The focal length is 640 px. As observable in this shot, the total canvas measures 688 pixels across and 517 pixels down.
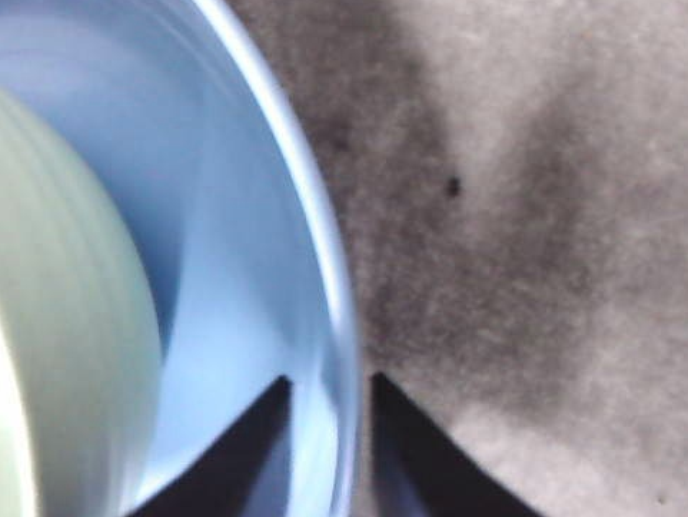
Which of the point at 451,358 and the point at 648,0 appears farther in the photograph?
the point at 451,358

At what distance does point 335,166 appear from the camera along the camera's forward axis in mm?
129

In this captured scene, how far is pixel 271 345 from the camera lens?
0.432 feet

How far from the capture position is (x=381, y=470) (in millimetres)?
108

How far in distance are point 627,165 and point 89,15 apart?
0.11 metres

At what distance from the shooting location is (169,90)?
12.9 centimetres

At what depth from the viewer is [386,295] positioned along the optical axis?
0.13 m

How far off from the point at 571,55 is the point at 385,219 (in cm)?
4.4

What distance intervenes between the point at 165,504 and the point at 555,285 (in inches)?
2.90

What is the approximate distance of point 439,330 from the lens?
126mm

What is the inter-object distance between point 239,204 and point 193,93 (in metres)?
0.02

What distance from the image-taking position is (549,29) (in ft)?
0.35

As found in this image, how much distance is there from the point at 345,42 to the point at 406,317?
2.15 inches

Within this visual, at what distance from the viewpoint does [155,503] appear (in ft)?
0.26

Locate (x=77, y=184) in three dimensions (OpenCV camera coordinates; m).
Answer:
(-0.046, -0.013, 0.111)

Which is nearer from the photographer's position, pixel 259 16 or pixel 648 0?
pixel 648 0

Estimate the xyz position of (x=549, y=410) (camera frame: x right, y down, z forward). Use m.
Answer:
(0.038, 0.028, 0.120)

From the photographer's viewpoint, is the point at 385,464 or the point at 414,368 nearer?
the point at 385,464

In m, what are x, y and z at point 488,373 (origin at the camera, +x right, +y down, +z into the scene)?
(0.027, 0.022, 0.124)

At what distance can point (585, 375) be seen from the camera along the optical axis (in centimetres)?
11.6
